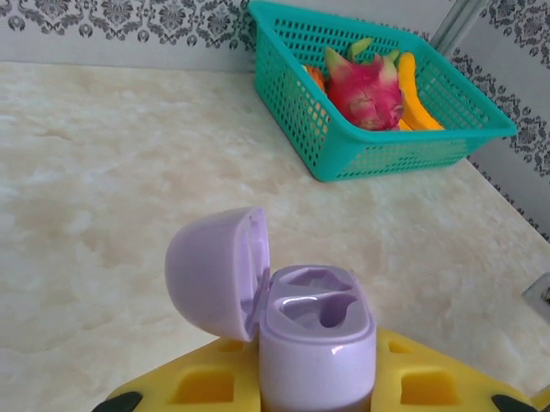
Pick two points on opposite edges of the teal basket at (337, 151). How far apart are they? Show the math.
Real size ≈ 36.8 cm
Opposite edges: (254, 83), (513, 134)
Size in the image = sqrt((513 - 254)^2 + (134 - 83)^2) = 264 px
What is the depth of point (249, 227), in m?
0.079
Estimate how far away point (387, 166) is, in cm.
50.1
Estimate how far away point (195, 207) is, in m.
0.372
